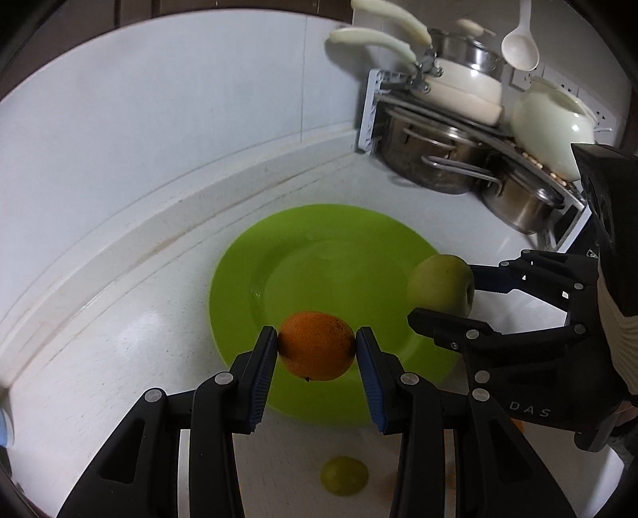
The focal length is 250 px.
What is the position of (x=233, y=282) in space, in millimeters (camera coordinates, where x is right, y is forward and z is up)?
(-70, 200, -10)

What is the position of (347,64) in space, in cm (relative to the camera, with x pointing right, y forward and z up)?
(5.0, 28.5, 32.9)

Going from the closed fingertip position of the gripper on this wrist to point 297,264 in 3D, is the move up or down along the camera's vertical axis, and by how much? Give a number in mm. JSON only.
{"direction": "up", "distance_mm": 40}

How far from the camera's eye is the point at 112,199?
175 millimetres

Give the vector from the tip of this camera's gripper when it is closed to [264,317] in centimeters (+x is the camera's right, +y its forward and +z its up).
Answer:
(-4.2, 6.2, -0.3)

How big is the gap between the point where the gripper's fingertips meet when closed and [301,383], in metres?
0.049

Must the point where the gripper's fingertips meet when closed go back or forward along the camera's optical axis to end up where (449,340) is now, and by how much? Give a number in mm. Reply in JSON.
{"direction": "back", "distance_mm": 18}

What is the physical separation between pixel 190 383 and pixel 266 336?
0.111m

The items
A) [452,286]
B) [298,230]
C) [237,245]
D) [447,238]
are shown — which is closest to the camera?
[452,286]

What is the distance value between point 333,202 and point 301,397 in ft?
0.793

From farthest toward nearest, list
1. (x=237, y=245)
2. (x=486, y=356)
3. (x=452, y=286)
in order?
(x=237, y=245) > (x=452, y=286) > (x=486, y=356)

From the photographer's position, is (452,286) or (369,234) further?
(369,234)

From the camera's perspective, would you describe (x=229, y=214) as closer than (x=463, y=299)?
No

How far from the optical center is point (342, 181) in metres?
0.347

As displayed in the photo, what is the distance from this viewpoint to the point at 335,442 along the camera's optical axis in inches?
5.49

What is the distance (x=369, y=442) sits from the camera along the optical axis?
139 mm

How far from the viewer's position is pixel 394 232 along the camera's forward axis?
0.253m

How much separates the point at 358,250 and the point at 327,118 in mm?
243

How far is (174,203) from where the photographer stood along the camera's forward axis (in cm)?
22.8

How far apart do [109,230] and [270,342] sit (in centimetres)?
22.8

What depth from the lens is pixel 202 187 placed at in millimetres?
247

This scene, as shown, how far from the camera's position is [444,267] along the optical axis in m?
0.135

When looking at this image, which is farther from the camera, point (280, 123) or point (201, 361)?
point (280, 123)

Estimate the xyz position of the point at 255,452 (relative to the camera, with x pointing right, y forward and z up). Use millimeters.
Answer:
(-42, 130, -125)

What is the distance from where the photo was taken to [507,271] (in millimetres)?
129

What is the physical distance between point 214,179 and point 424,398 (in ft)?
0.936

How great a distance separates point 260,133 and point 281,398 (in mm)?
295
